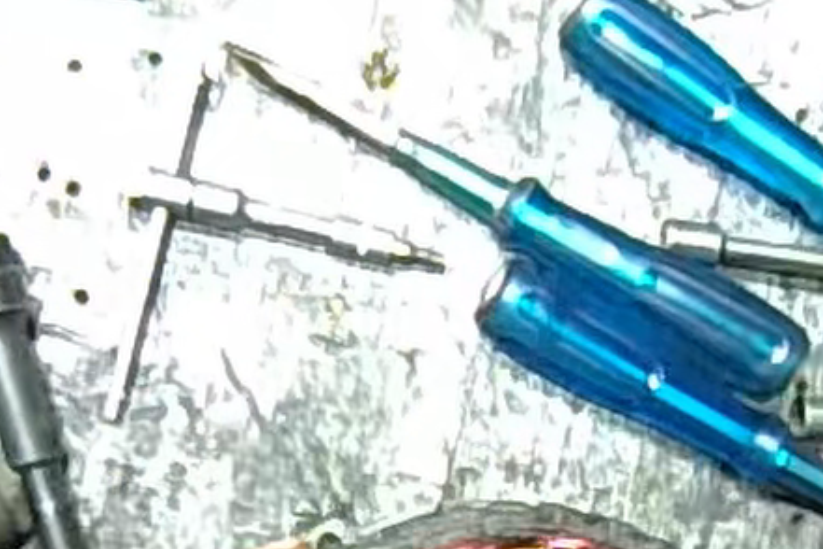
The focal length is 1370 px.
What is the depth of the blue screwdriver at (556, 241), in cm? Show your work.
Opposite edges: (226, 46), (791, 391)
Physical size across the view ≈ 20.4 cm
Size in the image = √((791 - 226)² + (391 - 46)²) = 662 px
Depth = focal length × physical size / size in the image = 1370 × 20.4 / 662 = 42.2 cm
